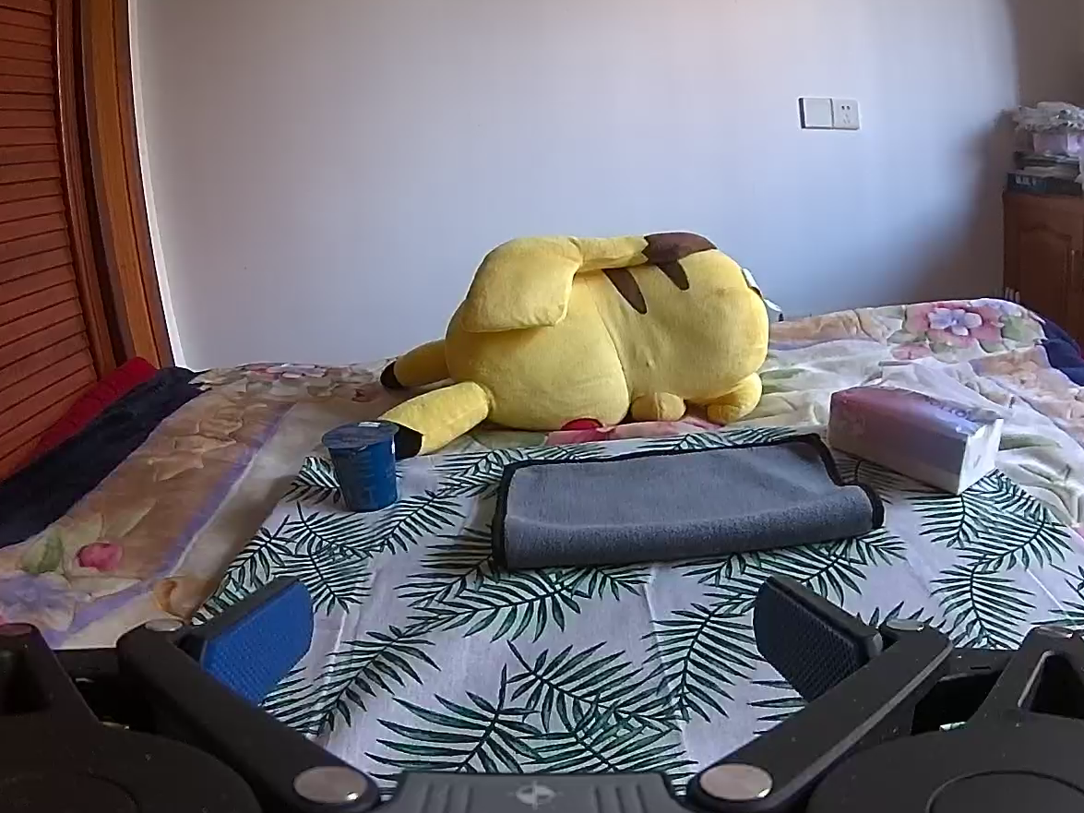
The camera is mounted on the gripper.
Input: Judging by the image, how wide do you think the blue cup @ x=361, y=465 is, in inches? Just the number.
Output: 2.2
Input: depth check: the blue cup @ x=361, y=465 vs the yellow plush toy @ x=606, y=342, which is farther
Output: yellow plush toy
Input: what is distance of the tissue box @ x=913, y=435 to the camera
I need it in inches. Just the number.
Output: 20.2
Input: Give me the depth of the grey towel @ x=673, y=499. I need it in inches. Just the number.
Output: 20.4
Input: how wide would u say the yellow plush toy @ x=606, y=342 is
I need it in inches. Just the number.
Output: 8.1
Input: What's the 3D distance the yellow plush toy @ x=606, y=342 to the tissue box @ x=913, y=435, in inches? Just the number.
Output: 13.3
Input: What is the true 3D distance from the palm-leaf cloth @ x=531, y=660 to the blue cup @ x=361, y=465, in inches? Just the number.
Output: 9.6
